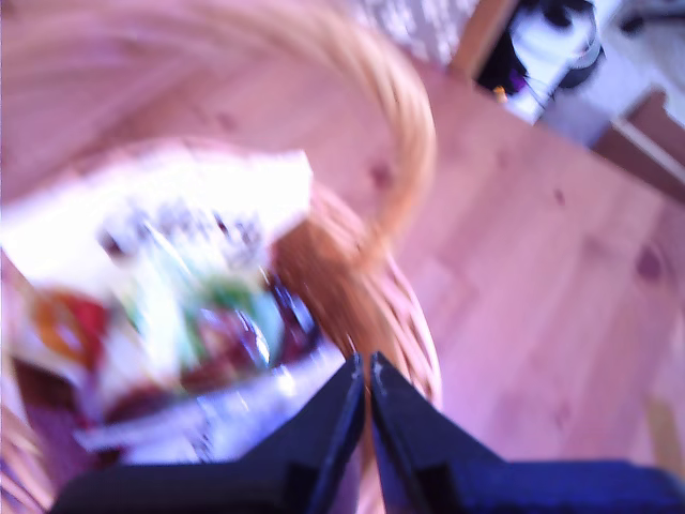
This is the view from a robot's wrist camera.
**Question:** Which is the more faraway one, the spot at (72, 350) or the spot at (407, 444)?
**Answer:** My answer is the spot at (72, 350).

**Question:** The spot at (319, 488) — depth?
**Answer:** Somewhere near 7.3 cm.

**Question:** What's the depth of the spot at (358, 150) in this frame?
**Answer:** About 41.7 cm from the camera.

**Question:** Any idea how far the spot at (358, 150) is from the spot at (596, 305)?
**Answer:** Roughly 23.0 cm in a straight line.

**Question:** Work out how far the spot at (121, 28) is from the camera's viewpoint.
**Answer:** The depth is 41.8 cm.

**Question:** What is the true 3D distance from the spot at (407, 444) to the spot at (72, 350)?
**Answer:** Close to 17.3 cm.

